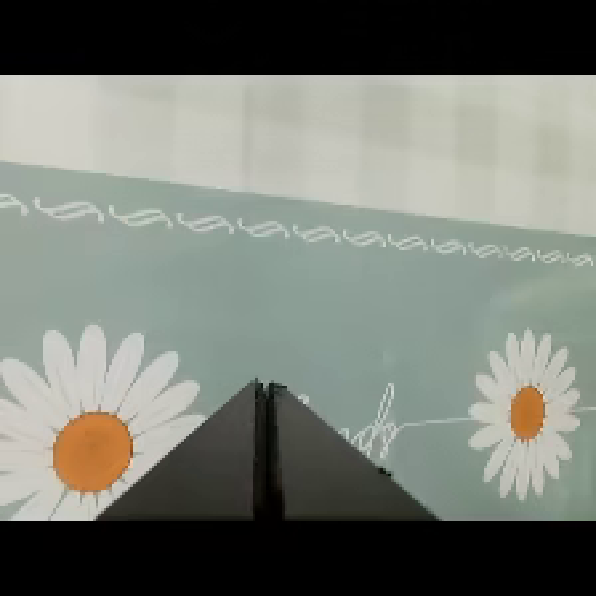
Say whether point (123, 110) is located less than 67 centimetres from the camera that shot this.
Yes

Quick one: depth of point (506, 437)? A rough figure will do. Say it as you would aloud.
Forty-six centimetres

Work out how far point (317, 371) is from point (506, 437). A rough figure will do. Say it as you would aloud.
Seventeen centimetres

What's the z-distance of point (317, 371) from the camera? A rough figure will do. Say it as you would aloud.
Thirty-seven centimetres

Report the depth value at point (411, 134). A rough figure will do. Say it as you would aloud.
Forty-one centimetres

